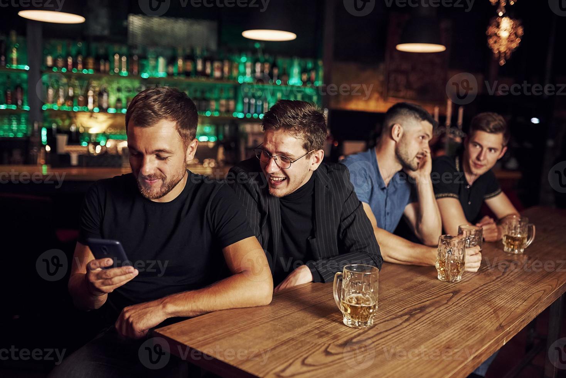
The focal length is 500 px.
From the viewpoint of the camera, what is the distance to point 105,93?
534 centimetres

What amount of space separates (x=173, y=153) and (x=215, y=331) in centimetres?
65

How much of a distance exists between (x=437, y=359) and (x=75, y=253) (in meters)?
1.22

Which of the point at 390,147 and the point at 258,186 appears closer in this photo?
the point at 258,186

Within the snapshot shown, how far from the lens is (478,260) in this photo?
1903 mm

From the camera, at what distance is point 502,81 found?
7832 mm

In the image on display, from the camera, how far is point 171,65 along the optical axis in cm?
564

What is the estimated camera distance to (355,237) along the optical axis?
1993 mm

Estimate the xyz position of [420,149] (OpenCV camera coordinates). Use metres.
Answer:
(0.70, -0.21, 2.58)

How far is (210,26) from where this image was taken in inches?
228

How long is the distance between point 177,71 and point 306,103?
391cm

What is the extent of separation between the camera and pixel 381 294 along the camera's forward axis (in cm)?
160

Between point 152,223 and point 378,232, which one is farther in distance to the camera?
point 378,232

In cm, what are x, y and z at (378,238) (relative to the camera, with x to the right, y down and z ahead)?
(41, 21, 214)

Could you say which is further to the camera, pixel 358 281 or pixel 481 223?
pixel 481 223

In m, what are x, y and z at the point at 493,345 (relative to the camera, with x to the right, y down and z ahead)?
(0.55, 0.41, 1.30)

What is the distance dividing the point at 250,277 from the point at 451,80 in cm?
670

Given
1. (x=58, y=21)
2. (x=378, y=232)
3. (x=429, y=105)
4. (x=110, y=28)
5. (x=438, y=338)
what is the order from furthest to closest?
(x=429, y=105)
(x=110, y=28)
(x=58, y=21)
(x=378, y=232)
(x=438, y=338)

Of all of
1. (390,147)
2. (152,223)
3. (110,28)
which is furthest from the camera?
(110,28)

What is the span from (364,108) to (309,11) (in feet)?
4.80

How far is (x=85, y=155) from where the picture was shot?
453 cm

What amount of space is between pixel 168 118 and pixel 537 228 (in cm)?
224

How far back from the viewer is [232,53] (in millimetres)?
5918
